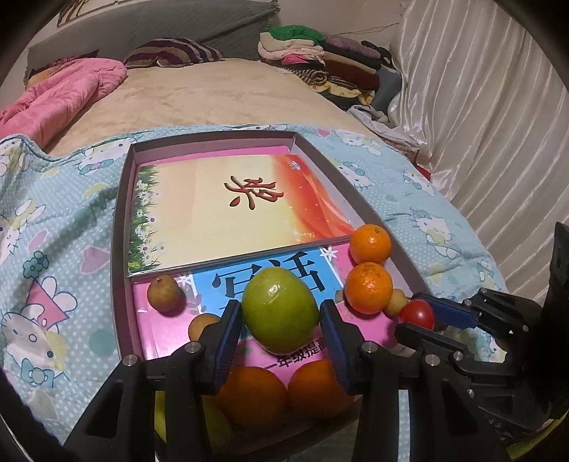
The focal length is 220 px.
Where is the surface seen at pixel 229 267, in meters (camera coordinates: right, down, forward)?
(-0.041, 0.014, 0.164)

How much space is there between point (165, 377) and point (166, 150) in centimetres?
24.8

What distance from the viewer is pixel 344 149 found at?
36.1 centimetres

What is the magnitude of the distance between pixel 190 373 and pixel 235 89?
688mm

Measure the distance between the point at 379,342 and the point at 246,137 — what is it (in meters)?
0.278

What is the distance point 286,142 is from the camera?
288 millimetres

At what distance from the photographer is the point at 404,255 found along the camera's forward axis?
0.602ft

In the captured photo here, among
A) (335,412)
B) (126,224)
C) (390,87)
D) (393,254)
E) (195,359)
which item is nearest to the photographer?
(195,359)

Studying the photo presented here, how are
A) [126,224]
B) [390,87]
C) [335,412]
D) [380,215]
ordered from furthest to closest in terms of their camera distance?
[390,87] > [380,215] > [126,224] > [335,412]

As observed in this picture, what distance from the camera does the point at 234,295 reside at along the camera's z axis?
0.498ft

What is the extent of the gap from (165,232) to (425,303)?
0.673 ft

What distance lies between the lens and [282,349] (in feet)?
0.374

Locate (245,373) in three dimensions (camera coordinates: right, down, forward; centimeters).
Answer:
(-1.9, 6.5, 10.0)

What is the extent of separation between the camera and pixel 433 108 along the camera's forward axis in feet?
3.333

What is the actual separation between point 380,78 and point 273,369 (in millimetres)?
1970

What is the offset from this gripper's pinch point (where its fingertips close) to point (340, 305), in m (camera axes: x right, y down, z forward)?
(0.047, 0.011, 0.038)

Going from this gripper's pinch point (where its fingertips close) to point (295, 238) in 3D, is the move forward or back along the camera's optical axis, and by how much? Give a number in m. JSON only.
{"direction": "forward", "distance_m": 0.056}

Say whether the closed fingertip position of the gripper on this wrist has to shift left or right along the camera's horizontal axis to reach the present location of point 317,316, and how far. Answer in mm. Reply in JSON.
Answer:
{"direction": "right", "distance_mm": 20}

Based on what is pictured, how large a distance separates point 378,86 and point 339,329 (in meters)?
1.909

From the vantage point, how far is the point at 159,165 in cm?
20.5

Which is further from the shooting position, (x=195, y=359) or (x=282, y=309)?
(x=282, y=309)

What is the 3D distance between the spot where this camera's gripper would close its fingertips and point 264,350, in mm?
35

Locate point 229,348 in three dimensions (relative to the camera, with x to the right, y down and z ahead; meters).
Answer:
(-0.024, 0.044, 0.089)

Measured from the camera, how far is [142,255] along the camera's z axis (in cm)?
14.1

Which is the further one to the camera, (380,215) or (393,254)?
(380,215)

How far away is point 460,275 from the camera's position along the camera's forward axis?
227 mm

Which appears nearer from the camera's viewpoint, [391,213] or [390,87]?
[391,213]
